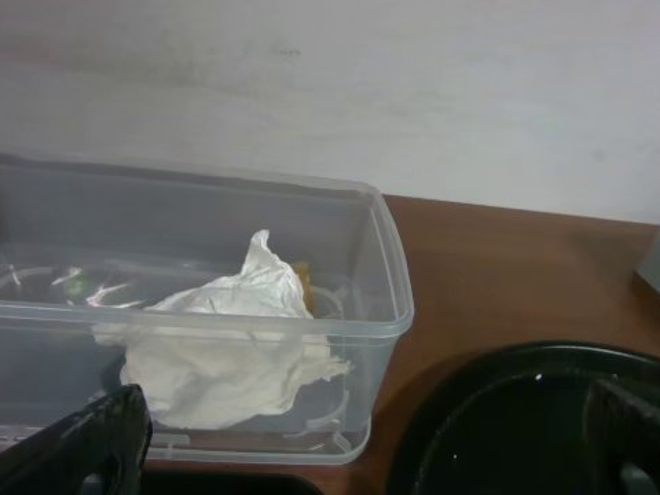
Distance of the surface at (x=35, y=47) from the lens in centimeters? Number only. 53.1
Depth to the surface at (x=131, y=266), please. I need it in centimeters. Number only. 41.2
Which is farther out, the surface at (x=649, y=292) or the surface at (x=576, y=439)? surface at (x=649, y=292)
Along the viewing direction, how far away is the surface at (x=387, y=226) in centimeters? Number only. 32.0
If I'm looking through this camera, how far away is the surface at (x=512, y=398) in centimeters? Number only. 32.2
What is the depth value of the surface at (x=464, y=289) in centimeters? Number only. 44.7
